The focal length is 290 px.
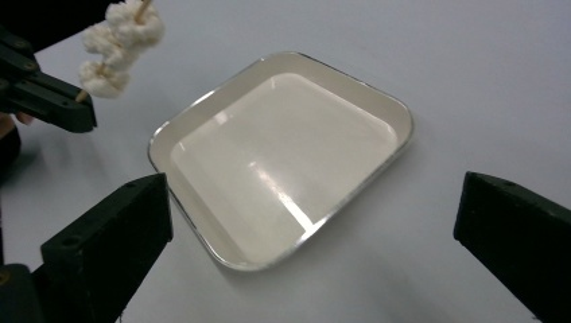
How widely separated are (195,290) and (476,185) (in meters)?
0.148

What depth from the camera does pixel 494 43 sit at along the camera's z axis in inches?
9.23

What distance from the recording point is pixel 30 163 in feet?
0.882

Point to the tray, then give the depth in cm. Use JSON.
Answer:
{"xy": [397, 108], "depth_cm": 19.2}

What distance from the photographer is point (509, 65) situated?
0.712 feet

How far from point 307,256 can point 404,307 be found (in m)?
0.053

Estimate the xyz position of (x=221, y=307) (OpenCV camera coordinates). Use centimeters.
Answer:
(-3.4, 7.8, 15.5)

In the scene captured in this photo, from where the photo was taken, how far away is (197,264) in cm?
17.3

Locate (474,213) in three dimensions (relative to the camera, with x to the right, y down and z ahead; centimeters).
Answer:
(5.3, 1.5, 8.1)

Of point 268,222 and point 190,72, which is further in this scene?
point 190,72

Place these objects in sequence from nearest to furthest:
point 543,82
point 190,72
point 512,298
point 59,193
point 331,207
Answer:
point 512,298 < point 331,207 < point 543,82 < point 59,193 < point 190,72

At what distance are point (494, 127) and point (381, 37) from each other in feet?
0.440

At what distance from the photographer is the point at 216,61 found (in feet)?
1.014

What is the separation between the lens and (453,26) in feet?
0.851

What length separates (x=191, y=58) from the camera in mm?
323

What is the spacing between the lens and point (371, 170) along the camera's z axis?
184 mm

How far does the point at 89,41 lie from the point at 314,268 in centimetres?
17.4

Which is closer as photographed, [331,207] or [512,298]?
[512,298]

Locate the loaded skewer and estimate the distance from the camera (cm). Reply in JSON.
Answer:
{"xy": [121, 37], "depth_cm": 15.2}
